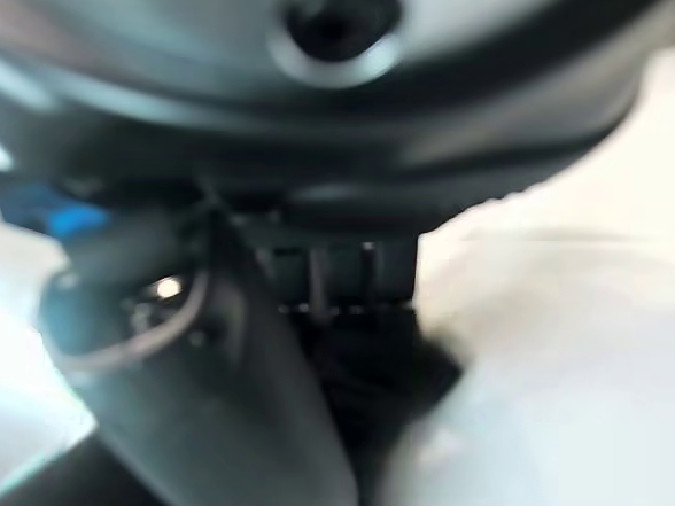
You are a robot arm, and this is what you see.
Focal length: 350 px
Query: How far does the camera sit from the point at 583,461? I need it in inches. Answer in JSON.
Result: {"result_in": 3.6}
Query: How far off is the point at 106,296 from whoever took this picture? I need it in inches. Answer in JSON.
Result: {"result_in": 2.0}
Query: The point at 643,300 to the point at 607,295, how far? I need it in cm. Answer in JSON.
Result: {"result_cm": 0.9}
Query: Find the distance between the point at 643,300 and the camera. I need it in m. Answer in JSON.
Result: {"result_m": 0.104}
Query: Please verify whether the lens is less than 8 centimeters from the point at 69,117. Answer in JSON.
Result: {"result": true}
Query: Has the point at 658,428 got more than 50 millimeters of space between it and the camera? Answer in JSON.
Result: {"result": true}
